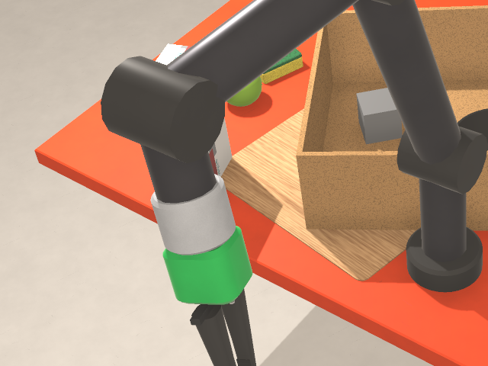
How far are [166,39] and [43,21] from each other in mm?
418

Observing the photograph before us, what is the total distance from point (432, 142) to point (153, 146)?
13.90 inches

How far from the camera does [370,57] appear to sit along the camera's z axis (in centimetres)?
146.8

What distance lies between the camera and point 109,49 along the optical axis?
2.978 m

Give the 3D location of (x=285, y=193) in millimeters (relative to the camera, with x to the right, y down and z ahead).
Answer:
(53, 13, 1353)

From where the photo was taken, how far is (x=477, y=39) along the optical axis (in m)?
1.421

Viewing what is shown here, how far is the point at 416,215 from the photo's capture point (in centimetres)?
125.5

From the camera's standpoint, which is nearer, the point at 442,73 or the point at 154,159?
the point at 154,159

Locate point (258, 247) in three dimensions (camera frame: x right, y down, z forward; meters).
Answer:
(0.017, 0.079, 1.290)

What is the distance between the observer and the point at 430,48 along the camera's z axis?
0.953m

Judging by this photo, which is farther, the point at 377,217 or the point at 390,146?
the point at 390,146

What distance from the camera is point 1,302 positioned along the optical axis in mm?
2298

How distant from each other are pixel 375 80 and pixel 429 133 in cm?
47.4

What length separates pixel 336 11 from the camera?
831 mm

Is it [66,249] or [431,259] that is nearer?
[431,259]

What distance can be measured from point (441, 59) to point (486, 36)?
71 mm

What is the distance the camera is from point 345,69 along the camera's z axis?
1.488 m
